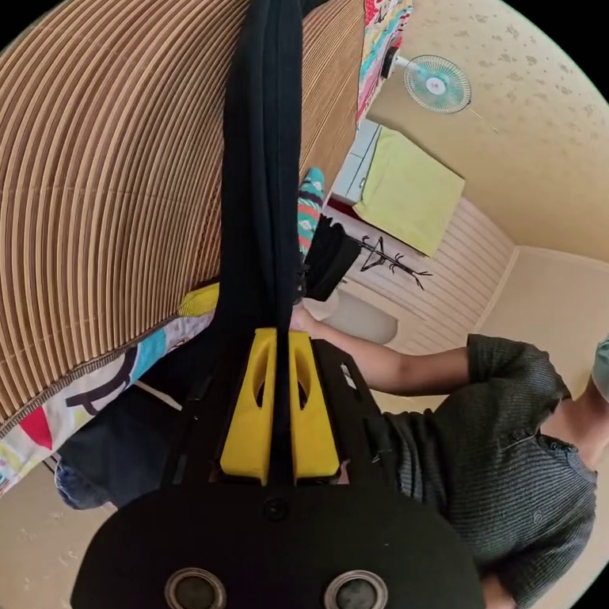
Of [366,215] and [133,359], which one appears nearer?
[133,359]

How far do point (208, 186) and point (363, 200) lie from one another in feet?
5.850

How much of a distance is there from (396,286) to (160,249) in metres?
2.273

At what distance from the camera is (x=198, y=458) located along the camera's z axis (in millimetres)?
53

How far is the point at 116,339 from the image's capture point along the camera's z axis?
16.0cm

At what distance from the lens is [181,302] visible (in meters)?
0.261

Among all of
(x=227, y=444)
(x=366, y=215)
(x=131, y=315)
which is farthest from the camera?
(x=366, y=215)

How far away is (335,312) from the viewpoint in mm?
2242

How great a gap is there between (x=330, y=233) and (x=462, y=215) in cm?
202.9

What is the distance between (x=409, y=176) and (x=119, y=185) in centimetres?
214.8

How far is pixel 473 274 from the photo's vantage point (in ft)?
7.164

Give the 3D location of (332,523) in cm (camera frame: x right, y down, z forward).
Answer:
(0.8, 5.1, 3.7)

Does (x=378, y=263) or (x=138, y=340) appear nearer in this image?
(x=138, y=340)

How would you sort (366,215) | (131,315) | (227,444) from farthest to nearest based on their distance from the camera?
1. (366,215)
2. (131,315)
3. (227,444)

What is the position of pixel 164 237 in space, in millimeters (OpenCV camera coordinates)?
(-133, -68, 186)

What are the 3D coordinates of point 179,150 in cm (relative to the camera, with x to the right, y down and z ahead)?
(-10.4, -14.0, 15.2)

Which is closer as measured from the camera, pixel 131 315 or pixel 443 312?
pixel 131 315

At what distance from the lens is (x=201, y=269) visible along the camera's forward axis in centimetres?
28.1

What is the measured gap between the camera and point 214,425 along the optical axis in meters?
0.064

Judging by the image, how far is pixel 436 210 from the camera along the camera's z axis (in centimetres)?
178.1

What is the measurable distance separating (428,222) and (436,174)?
467 mm

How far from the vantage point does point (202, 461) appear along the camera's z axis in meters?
0.052

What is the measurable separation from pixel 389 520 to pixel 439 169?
2.393 m
